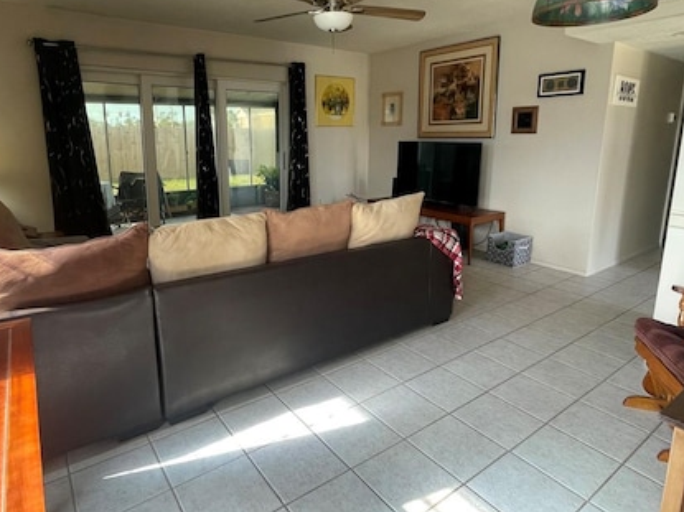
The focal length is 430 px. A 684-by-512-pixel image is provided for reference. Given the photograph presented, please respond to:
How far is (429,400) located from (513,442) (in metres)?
0.40

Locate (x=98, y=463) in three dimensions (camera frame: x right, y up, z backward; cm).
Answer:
(-99, -82, -176)

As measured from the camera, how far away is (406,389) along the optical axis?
228 cm

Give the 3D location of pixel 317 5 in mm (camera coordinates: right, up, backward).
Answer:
(-175, 1742, -2774)

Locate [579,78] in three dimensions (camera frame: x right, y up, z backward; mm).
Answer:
(2032, 1554, -3651)

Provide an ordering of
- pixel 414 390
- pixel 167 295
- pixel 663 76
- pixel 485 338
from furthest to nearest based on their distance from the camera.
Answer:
pixel 663 76
pixel 485 338
pixel 414 390
pixel 167 295

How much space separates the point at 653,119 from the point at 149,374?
16.0 feet

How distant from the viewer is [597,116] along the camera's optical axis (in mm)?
3623

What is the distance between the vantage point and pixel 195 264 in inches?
74.2

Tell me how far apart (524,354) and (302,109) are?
374 cm

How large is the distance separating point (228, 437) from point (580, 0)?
6.92 feet

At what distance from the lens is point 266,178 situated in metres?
5.30

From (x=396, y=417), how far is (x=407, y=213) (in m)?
1.14

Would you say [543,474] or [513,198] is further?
[513,198]

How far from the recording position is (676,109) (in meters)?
4.49

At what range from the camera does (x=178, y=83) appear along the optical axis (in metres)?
4.29

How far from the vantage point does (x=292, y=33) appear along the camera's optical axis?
450 centimetres

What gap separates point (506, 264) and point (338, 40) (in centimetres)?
314

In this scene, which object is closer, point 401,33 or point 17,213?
point 17,213

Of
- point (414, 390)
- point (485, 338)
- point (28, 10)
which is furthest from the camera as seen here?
point (28, 10)

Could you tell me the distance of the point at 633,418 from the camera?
2112 mm

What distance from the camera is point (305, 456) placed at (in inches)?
71.8

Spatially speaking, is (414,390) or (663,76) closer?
(414,390)
